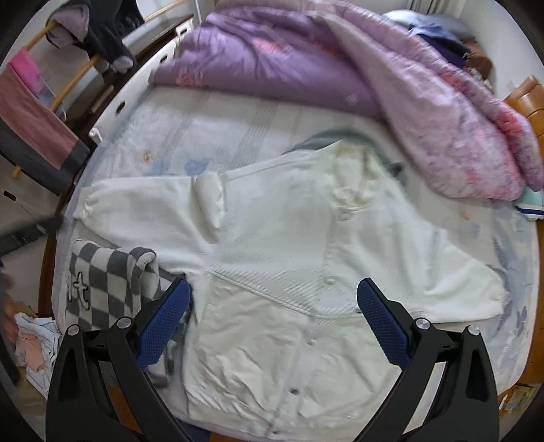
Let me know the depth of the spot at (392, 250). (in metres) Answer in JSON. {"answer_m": 0.367}
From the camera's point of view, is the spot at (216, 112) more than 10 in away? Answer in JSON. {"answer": true}
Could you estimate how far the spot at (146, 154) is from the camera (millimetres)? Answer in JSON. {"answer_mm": 450}
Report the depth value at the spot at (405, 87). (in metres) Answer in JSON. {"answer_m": 0.380}
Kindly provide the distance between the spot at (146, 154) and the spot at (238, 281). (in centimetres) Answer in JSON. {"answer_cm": 39.2}
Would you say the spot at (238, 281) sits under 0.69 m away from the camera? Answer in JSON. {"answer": true}
